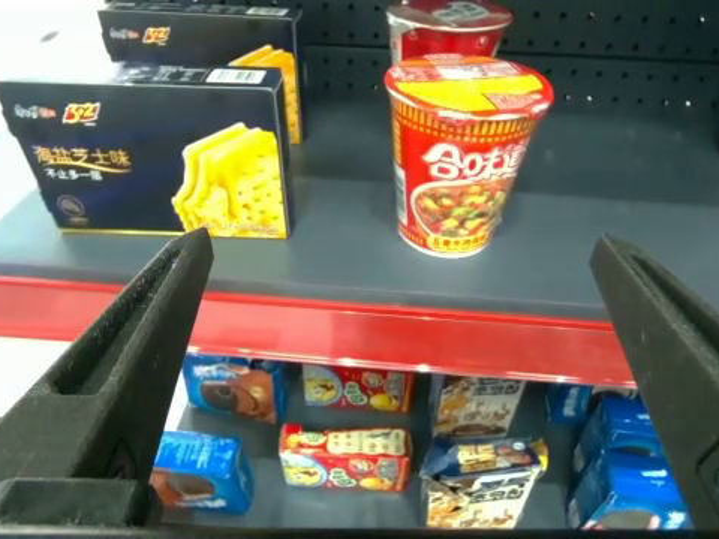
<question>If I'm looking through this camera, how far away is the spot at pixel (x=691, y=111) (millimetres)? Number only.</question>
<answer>476</answer>
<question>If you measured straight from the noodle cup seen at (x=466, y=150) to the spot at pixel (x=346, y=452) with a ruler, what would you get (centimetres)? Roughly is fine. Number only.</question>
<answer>40</answer>
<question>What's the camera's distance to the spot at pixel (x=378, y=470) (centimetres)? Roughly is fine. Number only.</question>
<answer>55</answer>
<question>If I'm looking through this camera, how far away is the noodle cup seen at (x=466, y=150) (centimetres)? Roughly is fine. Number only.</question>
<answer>25</answer>
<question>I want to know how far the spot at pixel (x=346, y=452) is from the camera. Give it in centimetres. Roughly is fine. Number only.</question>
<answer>54</answer>
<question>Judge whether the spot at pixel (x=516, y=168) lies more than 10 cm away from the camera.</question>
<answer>yes</answer>
